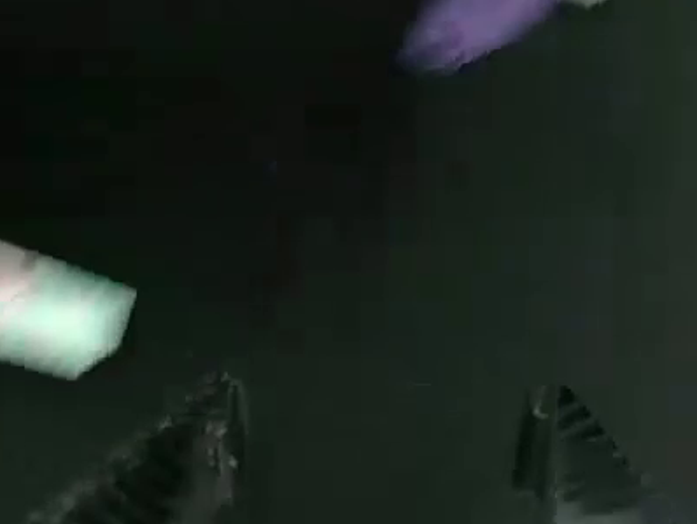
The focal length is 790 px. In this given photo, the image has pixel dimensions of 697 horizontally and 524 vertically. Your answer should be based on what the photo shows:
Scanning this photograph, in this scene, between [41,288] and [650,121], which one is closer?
[41,288]

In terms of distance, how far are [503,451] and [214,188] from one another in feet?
0.44

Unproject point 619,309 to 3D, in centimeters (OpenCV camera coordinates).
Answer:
(10.0, 1.8, 29.9)

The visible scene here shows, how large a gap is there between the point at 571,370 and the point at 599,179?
0.07 metres

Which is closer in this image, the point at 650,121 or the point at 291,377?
the point at 291,377

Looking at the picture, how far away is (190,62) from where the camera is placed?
21.2cm

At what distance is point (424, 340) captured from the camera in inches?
9.89

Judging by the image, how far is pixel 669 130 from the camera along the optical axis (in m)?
0.32

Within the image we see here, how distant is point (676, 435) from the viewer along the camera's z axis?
0.32 metres

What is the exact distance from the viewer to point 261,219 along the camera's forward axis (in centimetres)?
22.1

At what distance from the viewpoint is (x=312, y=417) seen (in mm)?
228

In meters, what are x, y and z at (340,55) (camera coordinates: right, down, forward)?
(-0.002, -0.061, 0.237)

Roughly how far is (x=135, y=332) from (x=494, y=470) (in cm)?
13.2

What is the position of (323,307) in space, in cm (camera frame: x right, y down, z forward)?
(-0.7, 1.3, 23.1)

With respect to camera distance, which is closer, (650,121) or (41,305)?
(41,305)

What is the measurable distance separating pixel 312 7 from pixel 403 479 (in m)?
0.14

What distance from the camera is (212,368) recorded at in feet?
0.69

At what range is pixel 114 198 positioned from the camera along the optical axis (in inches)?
7.85

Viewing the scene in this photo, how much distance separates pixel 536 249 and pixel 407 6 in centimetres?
9.3

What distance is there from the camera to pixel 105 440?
0.20 meters

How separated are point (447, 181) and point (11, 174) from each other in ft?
0.43
